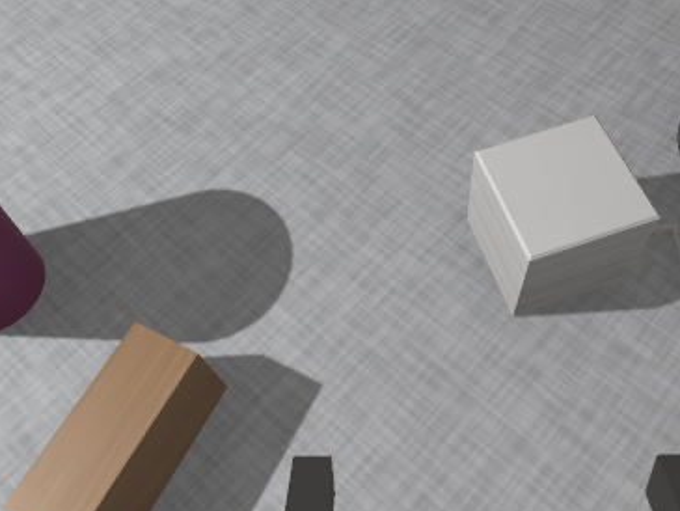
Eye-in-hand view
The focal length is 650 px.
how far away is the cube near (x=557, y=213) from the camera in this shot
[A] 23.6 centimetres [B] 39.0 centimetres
A
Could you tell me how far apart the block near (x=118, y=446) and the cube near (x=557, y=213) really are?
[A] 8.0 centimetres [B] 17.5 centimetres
B
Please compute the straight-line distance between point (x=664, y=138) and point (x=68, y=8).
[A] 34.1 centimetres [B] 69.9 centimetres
A
